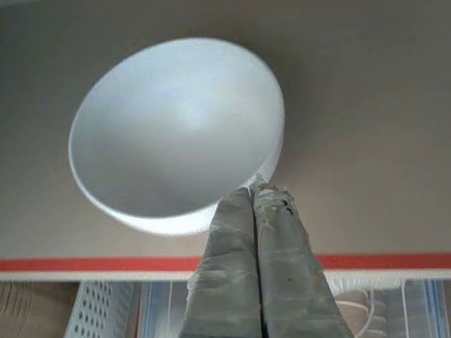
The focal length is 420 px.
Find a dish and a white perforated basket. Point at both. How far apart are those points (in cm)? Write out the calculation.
Dish: at (173, 128), depth ≈ 27.6 cm
White perforated basket: at (87, 336), depth ≈ 54.5 cm
Gap across the image ≈ 25.5 cm
Depth gap = 54.5 − 27.6 = 26.9 cm
Straight-line distance = √(gap across the image² + depth gap²) = √(25.5² + 26.9²) = 37.1 cm
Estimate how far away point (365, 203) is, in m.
0.25
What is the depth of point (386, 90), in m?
0.28
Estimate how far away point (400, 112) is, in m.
0.27
